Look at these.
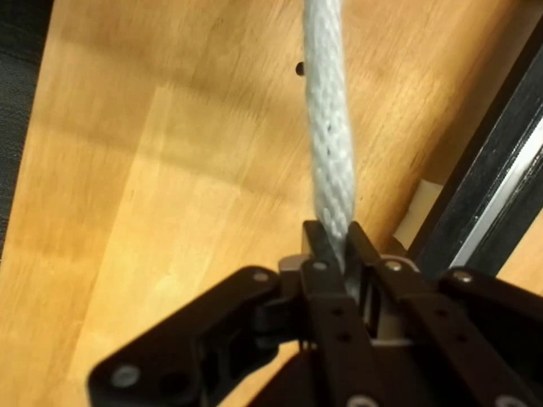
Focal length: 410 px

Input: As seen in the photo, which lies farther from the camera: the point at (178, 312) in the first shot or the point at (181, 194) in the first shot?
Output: the point at (181, 194) in the first shot
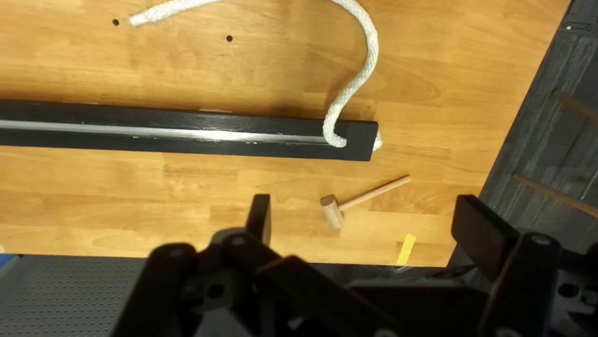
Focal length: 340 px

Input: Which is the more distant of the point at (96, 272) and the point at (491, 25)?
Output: the point at (96, 272)
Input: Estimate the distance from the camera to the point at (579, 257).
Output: 0.113 metres
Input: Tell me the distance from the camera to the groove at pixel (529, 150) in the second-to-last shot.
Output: 0.261 metres
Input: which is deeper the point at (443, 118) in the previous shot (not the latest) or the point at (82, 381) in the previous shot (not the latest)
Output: the point at (82, 381) in the previous shot (not the latest)
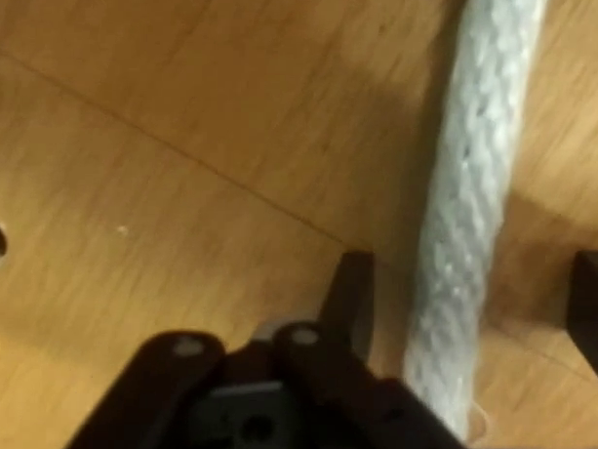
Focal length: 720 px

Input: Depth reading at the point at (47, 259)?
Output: 0.165 metres
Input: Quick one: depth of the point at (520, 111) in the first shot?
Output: 0.250 metres
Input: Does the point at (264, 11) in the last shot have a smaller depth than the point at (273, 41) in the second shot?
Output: yes
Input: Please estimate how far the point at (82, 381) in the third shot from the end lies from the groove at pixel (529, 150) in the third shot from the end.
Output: 0.385 metres
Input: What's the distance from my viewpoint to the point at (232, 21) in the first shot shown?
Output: 0.253 metres
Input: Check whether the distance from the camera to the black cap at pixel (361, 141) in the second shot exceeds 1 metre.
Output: no
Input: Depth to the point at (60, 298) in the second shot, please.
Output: 1.249 metres
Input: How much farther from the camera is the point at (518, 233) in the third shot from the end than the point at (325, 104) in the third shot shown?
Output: 0.132 metres
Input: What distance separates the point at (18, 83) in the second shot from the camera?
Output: 0.516 metres
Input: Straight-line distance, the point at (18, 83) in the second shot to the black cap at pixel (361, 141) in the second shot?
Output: 0.533 metres
